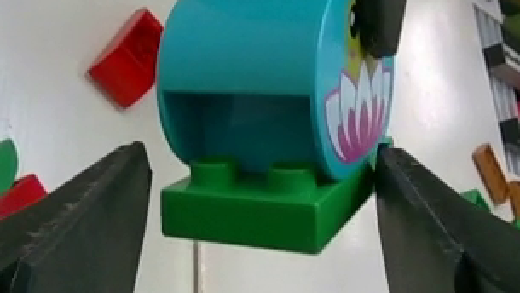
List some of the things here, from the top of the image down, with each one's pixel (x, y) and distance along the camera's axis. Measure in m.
- red toy block: [125, 70]; 0.384 m
- brown wooden block: [493, 176]; 0.753 m
- lime green toy block: [285, 208]; 0.118 m

